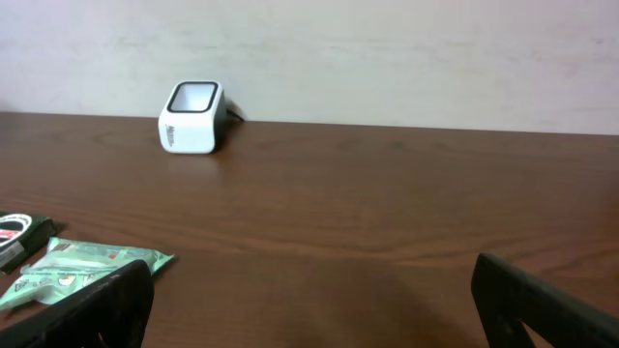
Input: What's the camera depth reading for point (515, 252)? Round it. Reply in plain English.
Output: Looks like 32 centimeters.
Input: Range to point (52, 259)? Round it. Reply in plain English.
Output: It's about 28 centimeters away.
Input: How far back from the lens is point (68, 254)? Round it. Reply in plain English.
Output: Approximately 28 centimeters.
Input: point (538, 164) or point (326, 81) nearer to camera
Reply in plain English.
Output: It looks like point (538, 164) is nearer.
